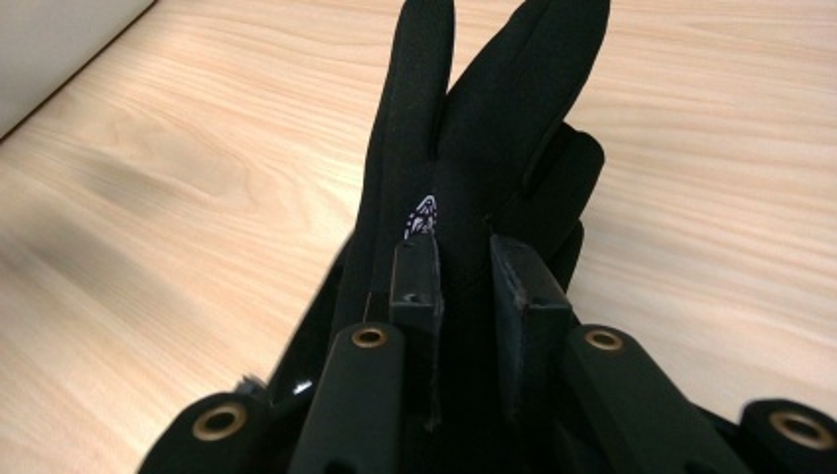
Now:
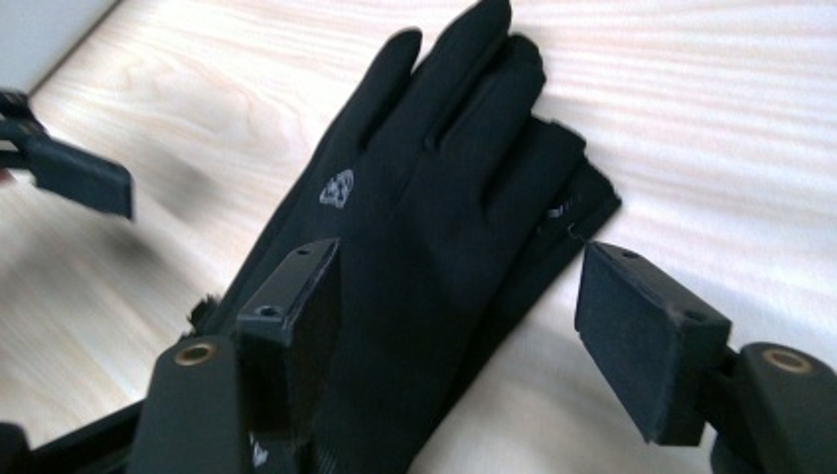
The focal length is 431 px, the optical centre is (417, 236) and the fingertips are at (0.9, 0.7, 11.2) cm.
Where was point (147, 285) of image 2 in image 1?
[151, 344]
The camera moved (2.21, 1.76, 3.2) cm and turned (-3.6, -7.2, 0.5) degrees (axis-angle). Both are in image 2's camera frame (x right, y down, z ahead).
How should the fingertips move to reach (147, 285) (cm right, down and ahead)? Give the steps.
In image 1: (151, 344)
Lens distortion: small
Corrected for the turn = (151, 344) rotated by (3.6, 7.2, -0.5) degrees = (224, 312)
Disparity in x = 224 - 147 = 77 px
Pixels from centre = 224 - 417 = -193 px
Depth = (focal length * move right - pixels from centre * move ahead) / disparity = (431 * 2.21 - (-193) * 3.2) / 77 = (952.51 - (-617.6)) / 77 = 1570.11 / 77 = 20.4 cm
Right of the camera ~ -13.0 cm
Down from the camera ~ 2.3 cm
From the fingertips = (right, down, depth) - fingertips = (-13.0, 2.3, 20.4) - (0.9, 0.7, 11.2) = (-13.9, 1.6, 9.2) cm
Between the fingers? no
